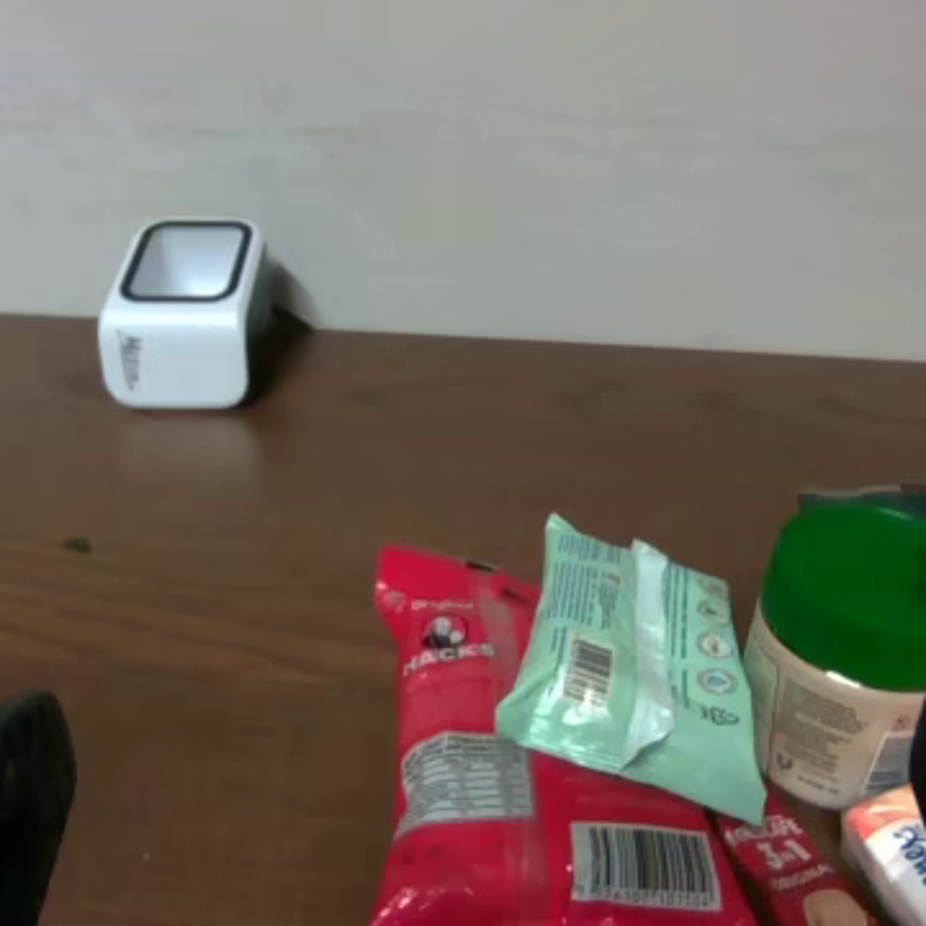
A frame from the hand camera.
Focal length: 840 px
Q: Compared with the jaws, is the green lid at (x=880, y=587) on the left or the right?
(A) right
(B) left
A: A
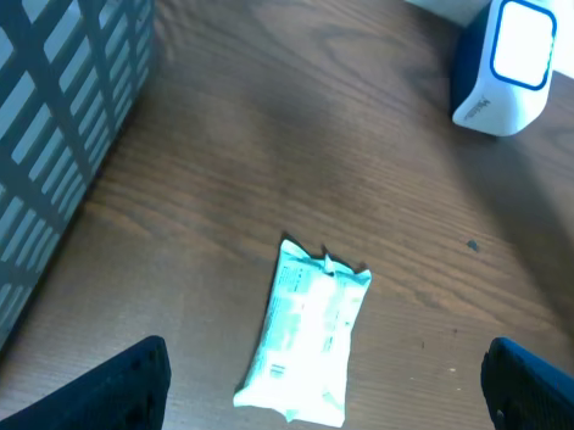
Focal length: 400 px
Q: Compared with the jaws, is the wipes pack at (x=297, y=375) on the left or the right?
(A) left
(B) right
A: A
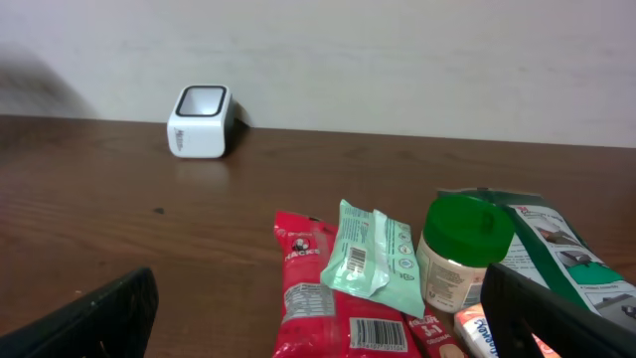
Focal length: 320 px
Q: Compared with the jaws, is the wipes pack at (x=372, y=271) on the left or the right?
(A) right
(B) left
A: A
